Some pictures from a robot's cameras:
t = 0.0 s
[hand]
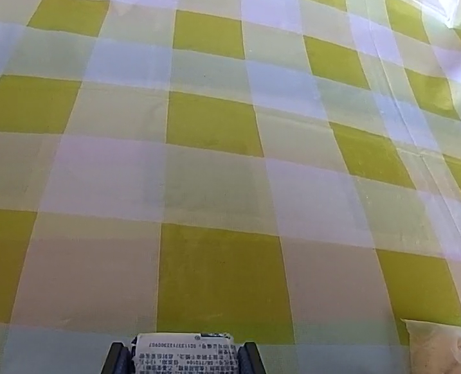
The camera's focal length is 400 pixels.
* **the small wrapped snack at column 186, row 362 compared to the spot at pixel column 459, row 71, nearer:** small wrapped snack at column 186, row 362
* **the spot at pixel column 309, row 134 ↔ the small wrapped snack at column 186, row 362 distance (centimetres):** 18.8
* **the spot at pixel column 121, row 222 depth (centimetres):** 17.1
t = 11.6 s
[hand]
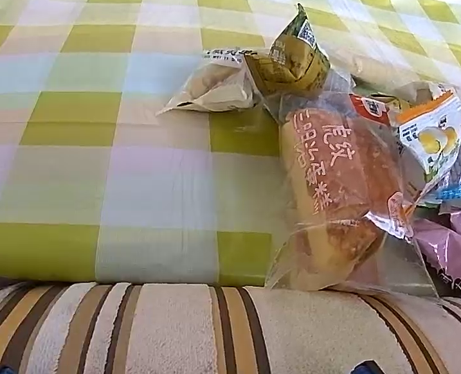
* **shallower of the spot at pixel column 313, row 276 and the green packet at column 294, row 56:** spot at pixel column 313, row 276
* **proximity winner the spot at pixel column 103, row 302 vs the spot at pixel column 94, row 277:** spot at pixel column 103, row 302
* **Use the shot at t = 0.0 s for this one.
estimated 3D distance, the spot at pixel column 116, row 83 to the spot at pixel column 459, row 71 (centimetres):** 36.9
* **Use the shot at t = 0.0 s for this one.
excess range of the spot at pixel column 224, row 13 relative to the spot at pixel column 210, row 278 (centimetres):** 16.4
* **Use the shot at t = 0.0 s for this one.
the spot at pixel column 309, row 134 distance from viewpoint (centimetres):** 26.1
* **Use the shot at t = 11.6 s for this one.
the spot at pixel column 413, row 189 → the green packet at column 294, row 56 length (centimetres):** 9.4
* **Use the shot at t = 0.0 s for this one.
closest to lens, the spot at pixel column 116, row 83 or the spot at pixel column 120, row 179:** spot at pixel column 120, row 179
